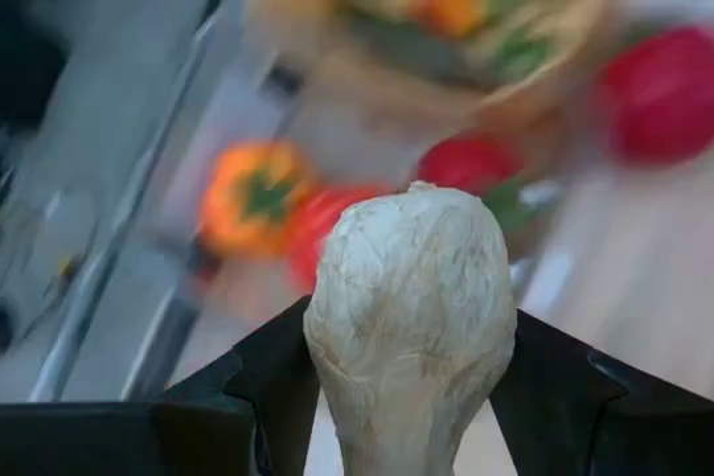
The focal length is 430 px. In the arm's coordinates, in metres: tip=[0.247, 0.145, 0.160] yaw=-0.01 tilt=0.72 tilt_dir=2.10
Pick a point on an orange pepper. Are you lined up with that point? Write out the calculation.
Orange pepper: pixel (251, 197)
Spot straight below the gripper: (398, 317)
Gap right in the image ~ -0.128 m
Gap up in the image ~ 0.085 m
Image right, in the arm's axes = (cos(yaw), sin(yaw)) = (cos(-0.01), sin(-0.01)) = (1.000, -0.010)
Image up, in the arm's axes = (-sin(yaw), cos(yaw)) = (0.010, 1.000)
Move = gap right * image right + gap up * image up = -0.128 * (1.000, -0.010) + 0.085 * (0.010, 1.000) = (-0.127, 0.086) m
New position = tip + move = (0.247, 0.145) + (-0.127, 0.086) = (0.120, 0.231) m
Distance to move = sqrt((-0.127)**2 + 0.086**2) = 0.153 m
Lined up (within 0.02 m)? 0.153 >= 0.02, so no
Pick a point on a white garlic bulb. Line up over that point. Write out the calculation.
White garlic bulb: pixel (410, 311)
Spot straight below the gripper: (398, 317)
Gap right in the image ~ 0.016 m
Gap up in the image ~ -0.003 m
Image right, in the arm's axes = (cos(yaw), sin(yaw)) = (cos(-0.01), sin(-0.01)) = (1.000, -0.010)
Image up, in the arm's axes = (-sin(yaw), cos(yaw)) = (0.010, 1.000)
Move = gap right * image right + gap up * image up = 0.016 * (1.000, -0.010) + (-0.003) * (0.010, 1.000) = (0.016, -0.003) m
New position = tip + move = (0.247, 0.145) + (0.016, -0.003) = (0.263, 0.142) m
Distance to move = sqrt(0.016**2 + (-0.003)**2) = 0.016 m
Lined up before the move (within 0.02 m)? 0.016 < 0.02, so yes
